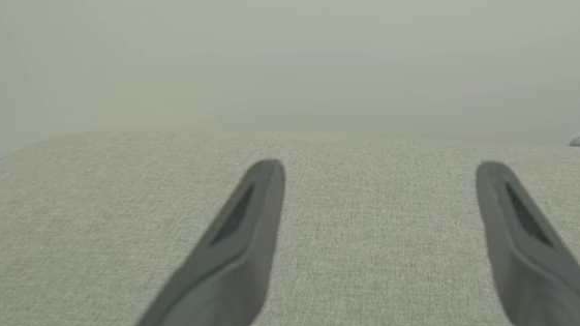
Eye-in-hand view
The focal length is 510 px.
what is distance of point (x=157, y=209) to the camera 0.361 m from the camera.
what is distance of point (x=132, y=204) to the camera 0.373 m from the camera.
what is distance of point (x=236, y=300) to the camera 0.083 m from the camera.
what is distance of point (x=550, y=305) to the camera 0.066 m from the camera.
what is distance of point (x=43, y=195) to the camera 0.400 m from the camera.
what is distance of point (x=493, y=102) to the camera 0.682 m from the camera.
